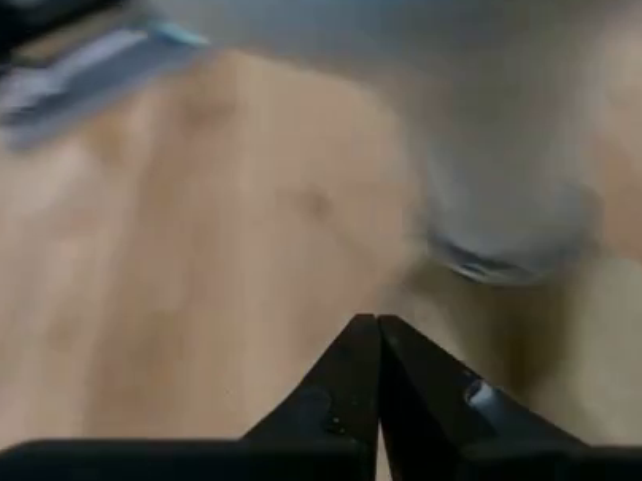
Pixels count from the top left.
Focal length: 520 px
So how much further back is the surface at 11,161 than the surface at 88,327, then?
Around 14.6 cm deeper.
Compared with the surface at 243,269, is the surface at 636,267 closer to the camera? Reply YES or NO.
YES
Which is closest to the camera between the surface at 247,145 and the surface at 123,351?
The nearer one is the surface at 123,351.
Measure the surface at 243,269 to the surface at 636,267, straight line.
Roughly 16.5 cm in a straight line.
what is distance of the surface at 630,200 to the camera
20.1 cm or so.
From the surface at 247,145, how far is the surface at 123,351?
Straight line: 14.0 cm.
